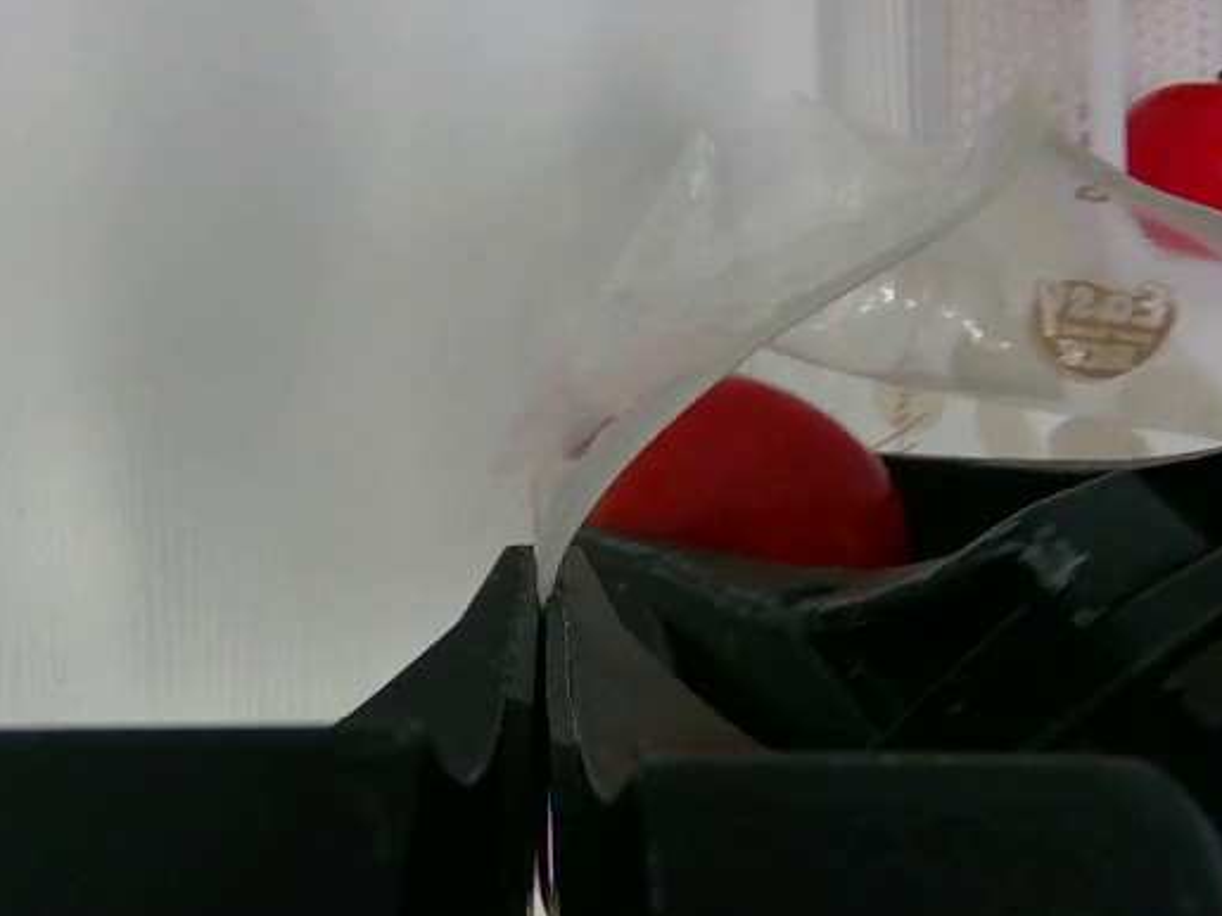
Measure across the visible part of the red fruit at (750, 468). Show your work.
True size ≈ 5.4 cm
Opposite edges: (645, 449), (897, 495)
Apparent size = √((897 - 645)² + (495 - 449)²) = 256 px
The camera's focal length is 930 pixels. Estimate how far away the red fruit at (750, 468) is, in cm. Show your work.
Depth = focal length · true size / apparent size = 930 · 5.4 / 256 = 19.6 cm
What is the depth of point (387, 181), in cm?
31.9
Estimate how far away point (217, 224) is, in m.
0.298
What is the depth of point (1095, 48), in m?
0.306
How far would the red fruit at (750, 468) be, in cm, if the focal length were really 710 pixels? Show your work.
Depth = focal length · true size / apparent size = 710 · 5.4 / 256 = 15.0 cm
